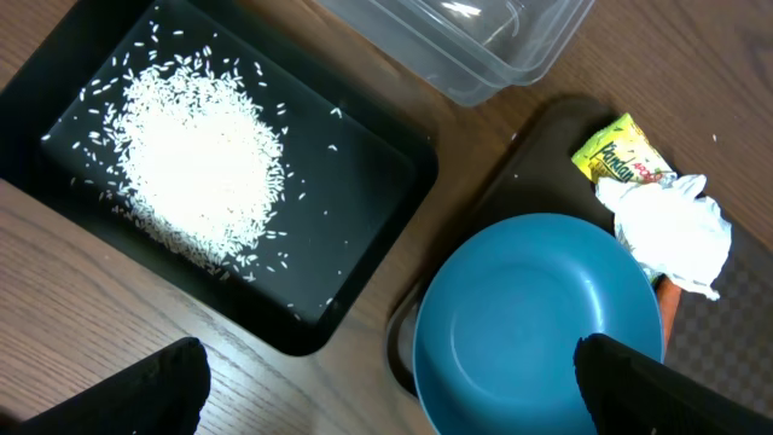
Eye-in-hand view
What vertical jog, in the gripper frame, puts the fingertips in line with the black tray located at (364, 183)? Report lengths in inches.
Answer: Down by 1.8 inches.
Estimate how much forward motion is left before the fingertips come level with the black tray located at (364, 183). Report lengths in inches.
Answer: 9.2 inches.
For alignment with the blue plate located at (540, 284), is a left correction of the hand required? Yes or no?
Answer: No.
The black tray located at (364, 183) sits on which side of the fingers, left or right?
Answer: Left.
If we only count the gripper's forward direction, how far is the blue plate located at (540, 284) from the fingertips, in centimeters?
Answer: 21.0 centimeters.
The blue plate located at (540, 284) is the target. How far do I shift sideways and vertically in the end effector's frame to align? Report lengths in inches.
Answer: Right by 5.2 inches; down by 5.1 inches.
